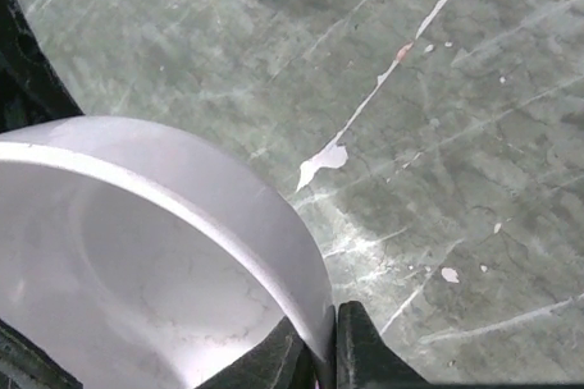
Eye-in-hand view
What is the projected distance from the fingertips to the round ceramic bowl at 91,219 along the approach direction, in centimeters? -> 1.9 centimeters in the pointing direction.
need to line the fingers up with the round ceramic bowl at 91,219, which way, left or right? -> That's left.
